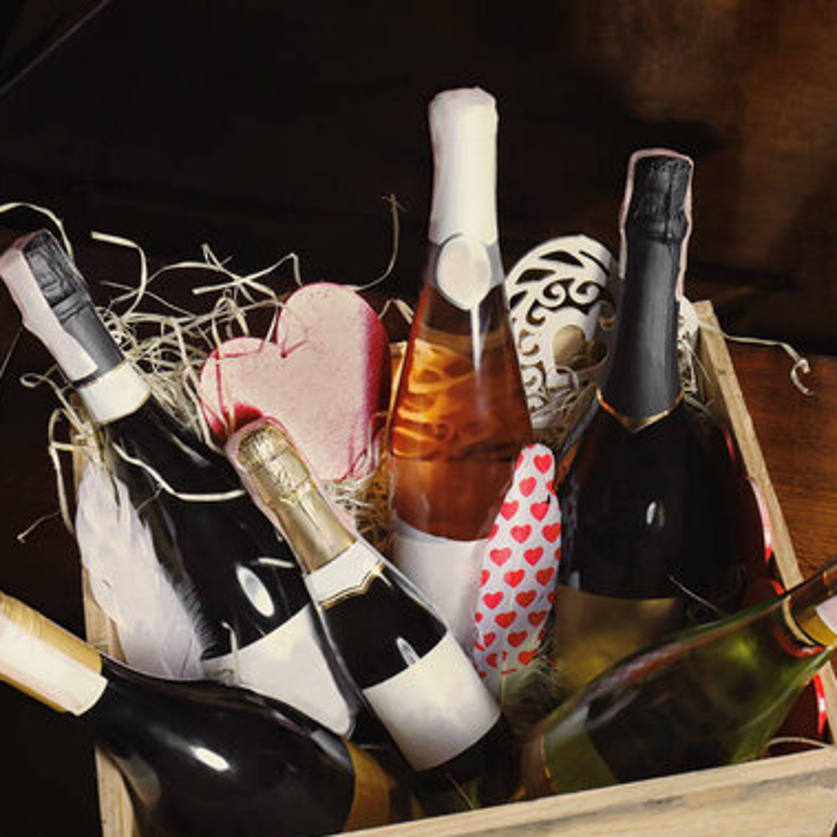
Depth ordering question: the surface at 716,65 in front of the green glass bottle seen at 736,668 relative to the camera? nope
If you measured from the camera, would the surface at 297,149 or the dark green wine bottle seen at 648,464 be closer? dark green wine bottle seen at 648,464
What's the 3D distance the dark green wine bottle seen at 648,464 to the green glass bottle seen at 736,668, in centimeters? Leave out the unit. 12.8
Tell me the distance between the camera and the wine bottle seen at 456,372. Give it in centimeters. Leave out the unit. 92.3
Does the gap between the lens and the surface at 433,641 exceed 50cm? yep
